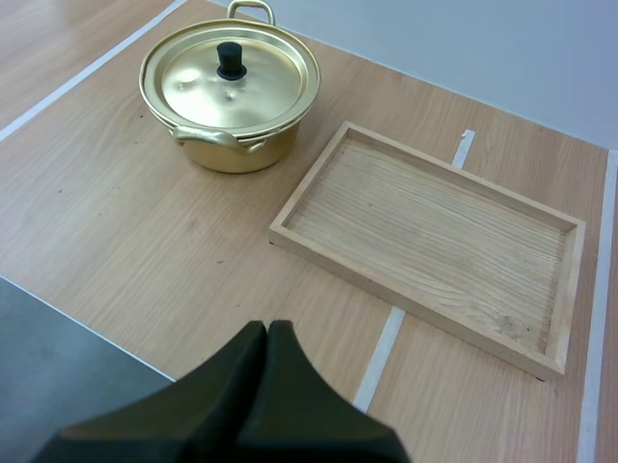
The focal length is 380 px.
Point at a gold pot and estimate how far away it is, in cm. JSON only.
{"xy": [230, 84], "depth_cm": 34.4}
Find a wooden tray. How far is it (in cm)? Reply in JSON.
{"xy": [460, 251], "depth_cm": 34.9}
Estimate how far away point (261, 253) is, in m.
0.344
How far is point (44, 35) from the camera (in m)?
0.480
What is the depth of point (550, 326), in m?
0.314
